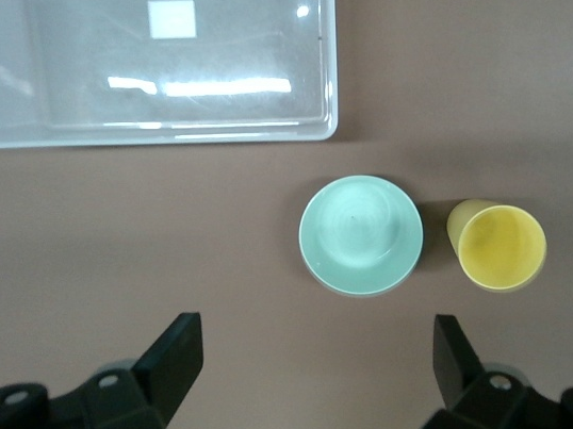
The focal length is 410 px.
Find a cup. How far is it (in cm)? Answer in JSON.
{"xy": [496, 238], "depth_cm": 42.5}
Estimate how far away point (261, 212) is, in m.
0.440
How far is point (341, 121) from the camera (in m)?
0.425
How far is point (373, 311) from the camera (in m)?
0.459
